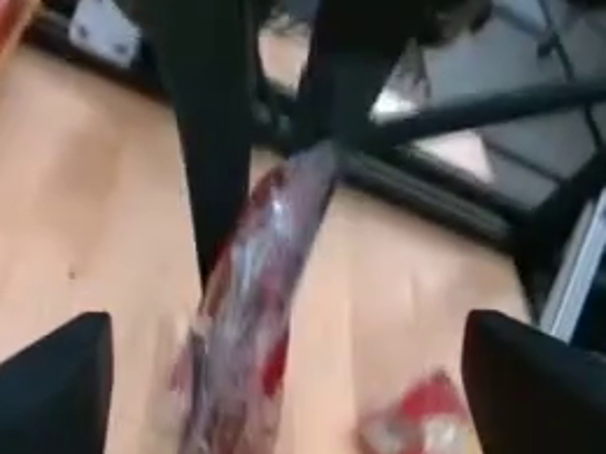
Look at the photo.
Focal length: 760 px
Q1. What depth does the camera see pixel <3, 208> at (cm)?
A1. 43.9 cm.

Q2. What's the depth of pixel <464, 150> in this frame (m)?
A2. 0.787 m.

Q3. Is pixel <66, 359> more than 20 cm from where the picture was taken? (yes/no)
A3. No.

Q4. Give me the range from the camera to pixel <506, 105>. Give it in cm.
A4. 60.4 cm.

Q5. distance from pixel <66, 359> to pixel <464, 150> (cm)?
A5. 73.4 cm.

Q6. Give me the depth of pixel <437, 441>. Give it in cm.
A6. 49.9 cm.

